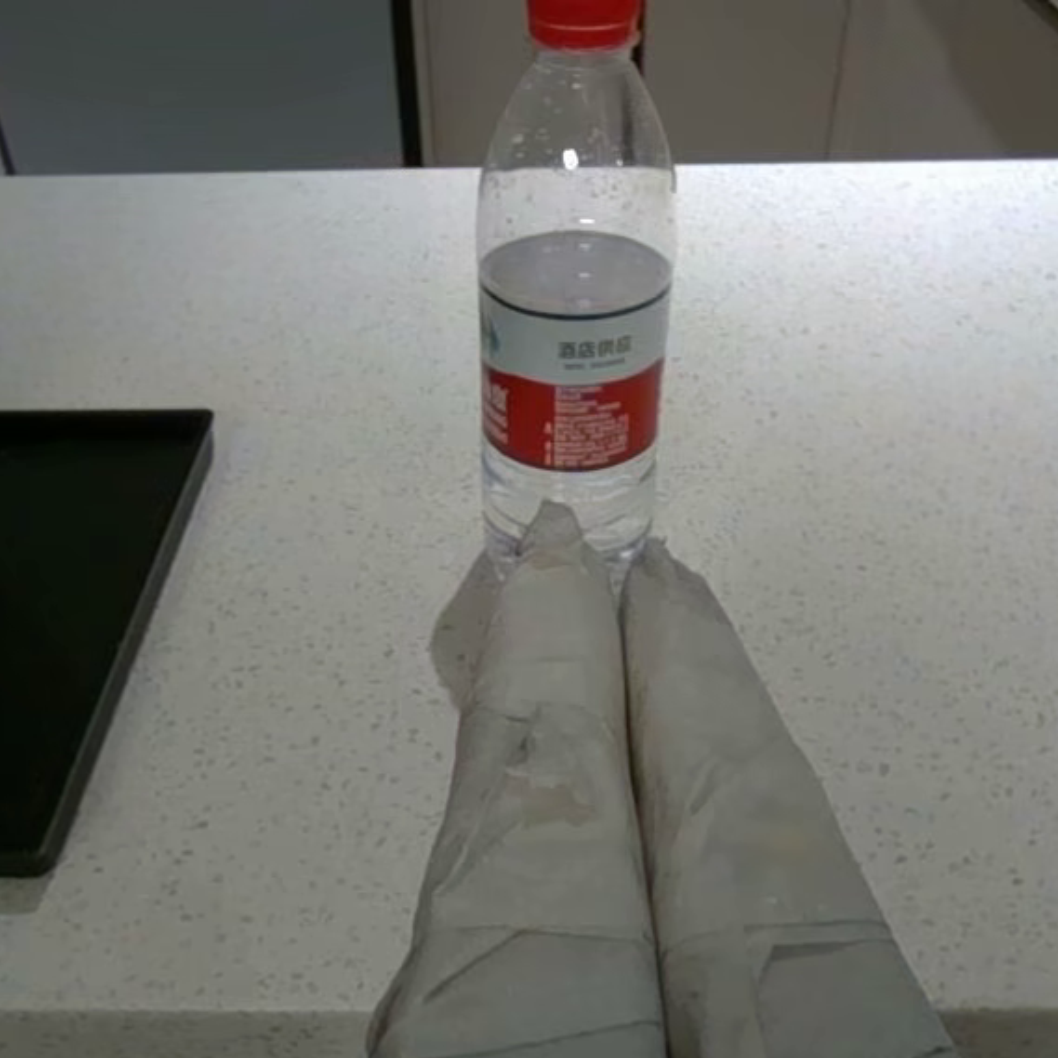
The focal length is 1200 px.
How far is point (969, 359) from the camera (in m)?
0.56
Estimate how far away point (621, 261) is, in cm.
35.9
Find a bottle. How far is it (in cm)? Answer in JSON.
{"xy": [575, 173], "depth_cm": 34.4}
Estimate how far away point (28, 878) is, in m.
0.35
